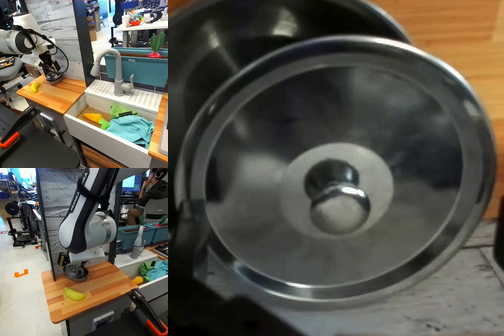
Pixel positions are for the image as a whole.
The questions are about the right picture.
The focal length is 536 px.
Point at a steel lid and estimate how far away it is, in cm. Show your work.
Pixel: (264, 129)
Edges: (178, 160), (494, 178)
Size in pixels = sqrt((494 - 178)^2 + (178 - 160)^2) = 317 px
Physical size ≈ 9.2 cm
Distance = focal length * physical size / size in pixels = 536 * 9.2 / 317 = 15.6 cm
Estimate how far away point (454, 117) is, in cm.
14.8
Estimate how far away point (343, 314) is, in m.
0.19
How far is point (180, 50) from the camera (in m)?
0.16
